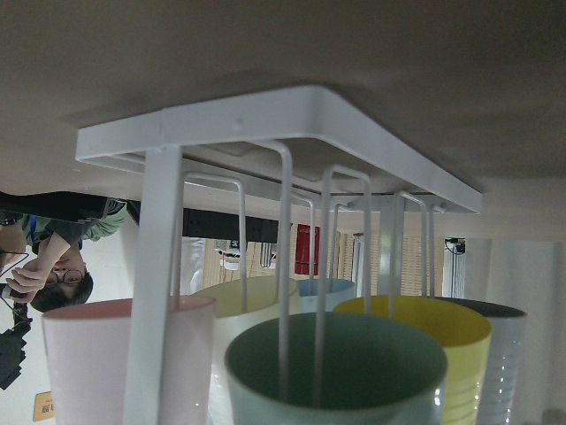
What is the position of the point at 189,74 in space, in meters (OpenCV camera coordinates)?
(-0.026, -0.039, 0.115)

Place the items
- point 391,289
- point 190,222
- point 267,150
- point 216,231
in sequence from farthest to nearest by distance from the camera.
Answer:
point 216,231
point 190,222
point 391,289
point 267,150

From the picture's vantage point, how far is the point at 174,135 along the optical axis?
143 mm

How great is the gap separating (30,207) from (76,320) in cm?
43.2

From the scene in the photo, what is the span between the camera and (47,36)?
0.10 meters

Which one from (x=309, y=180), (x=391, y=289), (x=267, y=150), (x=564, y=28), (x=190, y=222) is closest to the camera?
(x=564, y=28)

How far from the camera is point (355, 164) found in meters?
0.22

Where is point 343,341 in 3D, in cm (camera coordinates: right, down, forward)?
(2.6, 5.4, 17.5)

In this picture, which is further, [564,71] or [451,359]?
[451,359]

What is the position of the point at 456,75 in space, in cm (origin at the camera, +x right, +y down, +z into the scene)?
(4.3, -3.5, 10.2)

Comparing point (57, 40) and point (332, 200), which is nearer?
point (57, 40)

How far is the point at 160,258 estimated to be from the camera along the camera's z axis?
0.14 m

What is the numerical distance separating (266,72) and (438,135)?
3.04 inches

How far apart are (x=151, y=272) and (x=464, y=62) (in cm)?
11.4

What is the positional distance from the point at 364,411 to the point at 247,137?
82 mm

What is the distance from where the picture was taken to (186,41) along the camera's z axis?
9.5 centimetres

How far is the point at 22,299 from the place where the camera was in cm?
120.4

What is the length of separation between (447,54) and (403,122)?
0.05 meters

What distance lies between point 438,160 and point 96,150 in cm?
15.4

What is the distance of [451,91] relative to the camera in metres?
0.11

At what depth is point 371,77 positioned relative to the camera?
0.353 ft

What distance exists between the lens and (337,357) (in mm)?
175
